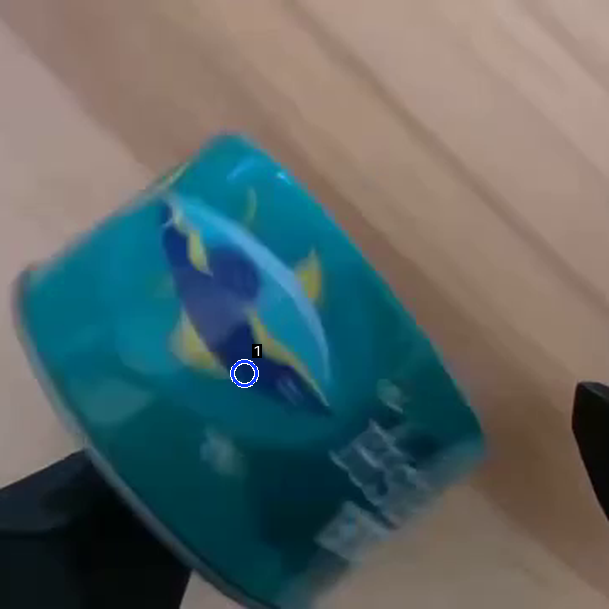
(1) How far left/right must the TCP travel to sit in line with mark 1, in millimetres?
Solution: 23 mm left.
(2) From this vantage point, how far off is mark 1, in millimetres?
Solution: 61 mm.
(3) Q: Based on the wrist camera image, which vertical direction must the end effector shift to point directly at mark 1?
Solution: Up.
